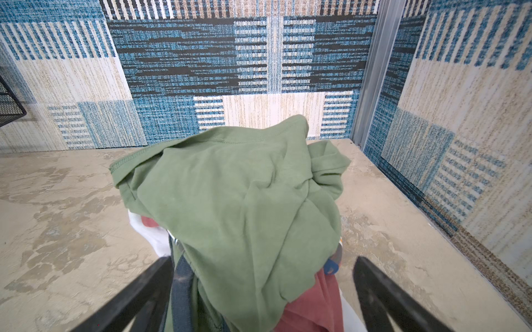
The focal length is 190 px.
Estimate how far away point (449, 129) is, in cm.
28.8
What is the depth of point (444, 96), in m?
0.29
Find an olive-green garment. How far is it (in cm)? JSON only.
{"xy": [241, 190], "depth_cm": 16.6}
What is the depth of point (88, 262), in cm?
22.7
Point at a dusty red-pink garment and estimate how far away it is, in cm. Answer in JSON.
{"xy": [313, 314], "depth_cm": 13.9}
